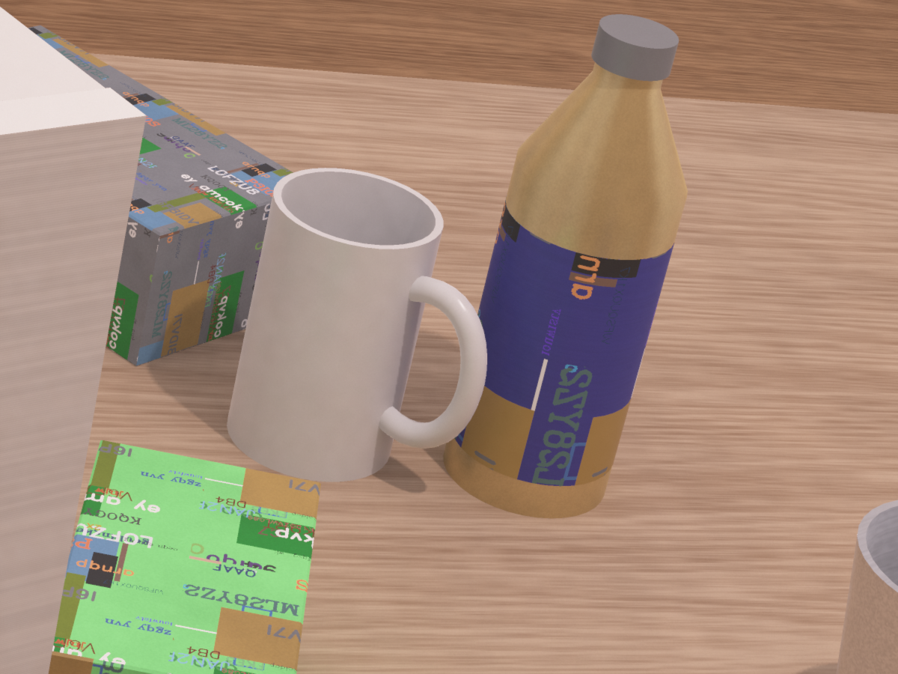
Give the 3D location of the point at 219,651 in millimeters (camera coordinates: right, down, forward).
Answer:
(-69, 95, 850)

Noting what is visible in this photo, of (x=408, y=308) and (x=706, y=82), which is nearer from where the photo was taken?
(x=408, y=308)

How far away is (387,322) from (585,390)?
0.080 m

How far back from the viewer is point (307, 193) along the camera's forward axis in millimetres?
1090

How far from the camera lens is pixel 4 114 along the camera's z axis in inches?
22.71

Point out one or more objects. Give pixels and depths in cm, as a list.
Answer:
- bottle [575, 283]: 104.9 cm

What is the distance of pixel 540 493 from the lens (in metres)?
1.092

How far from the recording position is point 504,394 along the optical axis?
107.8cm

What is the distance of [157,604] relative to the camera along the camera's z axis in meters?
0.865

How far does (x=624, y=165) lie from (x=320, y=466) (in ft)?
0.548

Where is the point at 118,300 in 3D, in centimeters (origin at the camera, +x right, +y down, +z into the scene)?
(-13.2, -1.5, 113.1)

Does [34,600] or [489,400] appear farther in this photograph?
[489,400]

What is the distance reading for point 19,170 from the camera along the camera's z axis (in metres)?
0.576

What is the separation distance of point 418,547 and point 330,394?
6.7 cm

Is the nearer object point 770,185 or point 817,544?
point 817,544

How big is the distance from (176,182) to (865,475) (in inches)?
12.27

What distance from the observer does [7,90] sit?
0.589 metres

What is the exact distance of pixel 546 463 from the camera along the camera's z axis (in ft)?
3.561
